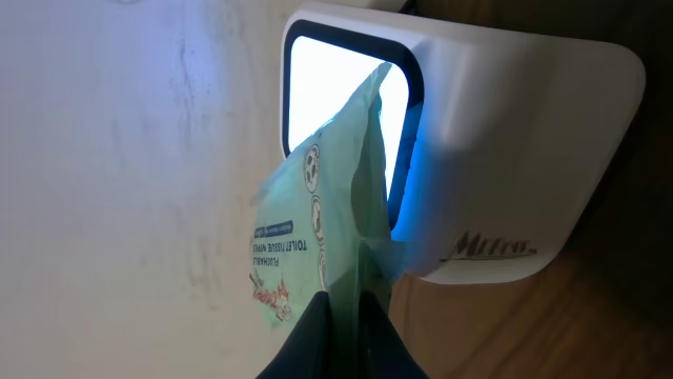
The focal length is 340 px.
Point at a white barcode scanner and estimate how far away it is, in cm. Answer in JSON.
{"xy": [510, 105], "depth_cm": 9.0}
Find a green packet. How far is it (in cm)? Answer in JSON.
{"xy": [321, 198], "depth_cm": 9.6}
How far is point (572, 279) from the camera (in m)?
0.127
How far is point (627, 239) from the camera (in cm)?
10.8
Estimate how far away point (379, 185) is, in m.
0.088
